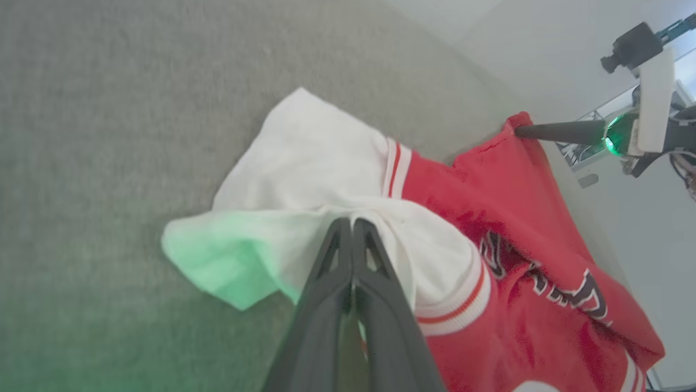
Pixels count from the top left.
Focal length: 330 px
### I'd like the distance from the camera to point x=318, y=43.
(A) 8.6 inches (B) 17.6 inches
(A)

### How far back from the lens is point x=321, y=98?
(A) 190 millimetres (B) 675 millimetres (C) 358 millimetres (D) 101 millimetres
(A)

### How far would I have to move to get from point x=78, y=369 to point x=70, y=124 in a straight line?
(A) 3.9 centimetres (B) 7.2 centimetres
(B)

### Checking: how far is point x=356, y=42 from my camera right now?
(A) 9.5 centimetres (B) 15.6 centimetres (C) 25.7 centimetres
(C)

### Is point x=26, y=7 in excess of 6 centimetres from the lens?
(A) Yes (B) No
(A)

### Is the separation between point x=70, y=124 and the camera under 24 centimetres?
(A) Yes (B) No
(A)

